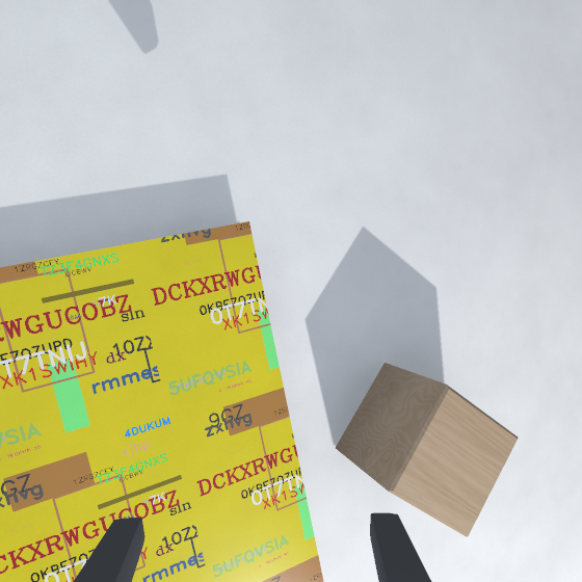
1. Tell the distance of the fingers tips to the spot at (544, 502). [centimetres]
27.0 cm.
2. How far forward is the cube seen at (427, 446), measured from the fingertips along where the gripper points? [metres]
0.071 m.
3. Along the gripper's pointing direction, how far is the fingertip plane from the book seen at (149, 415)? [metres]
0.070 m.
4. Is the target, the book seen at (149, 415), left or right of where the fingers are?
Left.
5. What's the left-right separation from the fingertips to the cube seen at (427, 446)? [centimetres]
7.3 cm to the right.
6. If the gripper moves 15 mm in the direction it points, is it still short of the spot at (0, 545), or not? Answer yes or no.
Yes.
